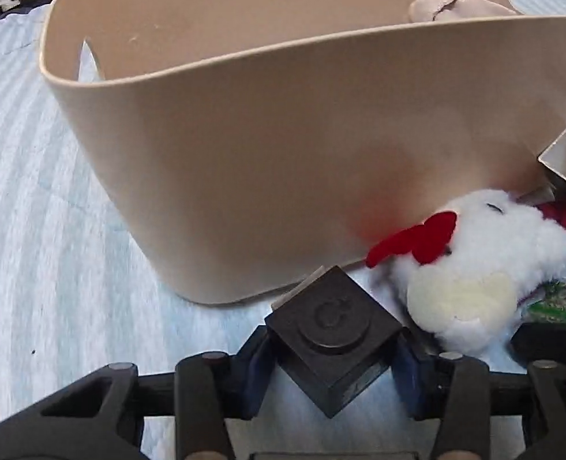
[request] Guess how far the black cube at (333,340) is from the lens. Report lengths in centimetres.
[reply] The camera is 11.9 cm from the black cube at (333,340).
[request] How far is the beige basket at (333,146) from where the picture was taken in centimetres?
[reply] Looks like 11.8 cm.
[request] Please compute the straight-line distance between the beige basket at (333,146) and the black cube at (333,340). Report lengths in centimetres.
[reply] Looks like 5.5 cm.
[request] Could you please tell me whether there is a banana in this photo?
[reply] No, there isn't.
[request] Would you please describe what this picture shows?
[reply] A black gripper is at a dark cube in front of a beige bin, with a fluffy white plush toy with red parts beside it, all on a light blue and white striped cloth.
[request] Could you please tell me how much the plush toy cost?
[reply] I'm sorry, but the photo can't tell me its price.
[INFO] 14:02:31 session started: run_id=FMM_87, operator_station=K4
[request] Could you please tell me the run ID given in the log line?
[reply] FMM_87
